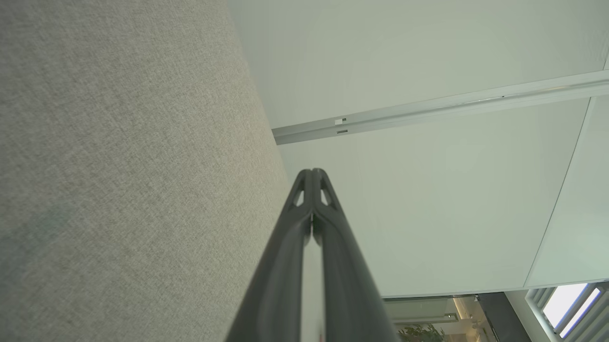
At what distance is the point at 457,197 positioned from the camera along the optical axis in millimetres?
837

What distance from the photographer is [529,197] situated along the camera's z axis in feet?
2.60

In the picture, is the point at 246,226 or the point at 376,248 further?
the point at 376,248

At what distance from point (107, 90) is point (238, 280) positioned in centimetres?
21.4

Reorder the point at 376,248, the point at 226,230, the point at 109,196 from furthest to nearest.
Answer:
the point at 376,248 → the point at 226,230 → the point at 109,196

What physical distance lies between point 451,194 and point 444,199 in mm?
29

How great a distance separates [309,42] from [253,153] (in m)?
0.44

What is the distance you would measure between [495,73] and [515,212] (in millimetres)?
554

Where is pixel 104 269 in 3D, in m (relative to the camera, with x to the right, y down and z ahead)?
(-0.119, 0.064, 0.129)

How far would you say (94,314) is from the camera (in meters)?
0.12

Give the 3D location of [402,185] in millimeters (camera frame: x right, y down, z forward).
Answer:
(352, 88, 841)

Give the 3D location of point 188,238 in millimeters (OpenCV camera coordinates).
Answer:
(-99, 66, 192)

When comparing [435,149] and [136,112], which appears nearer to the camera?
[136,112]

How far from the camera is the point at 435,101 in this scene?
670 mm

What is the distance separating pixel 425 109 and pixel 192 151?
681mm

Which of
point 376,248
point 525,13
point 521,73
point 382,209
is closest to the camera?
point 525,13

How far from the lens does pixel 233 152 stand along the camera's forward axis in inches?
10.88

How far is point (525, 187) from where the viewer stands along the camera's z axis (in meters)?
0.78

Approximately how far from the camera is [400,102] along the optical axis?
2.247 feet

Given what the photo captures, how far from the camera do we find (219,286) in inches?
8.65

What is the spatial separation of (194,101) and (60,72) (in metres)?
0.11

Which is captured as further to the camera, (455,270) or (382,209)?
(455,270)

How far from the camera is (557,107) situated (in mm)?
638
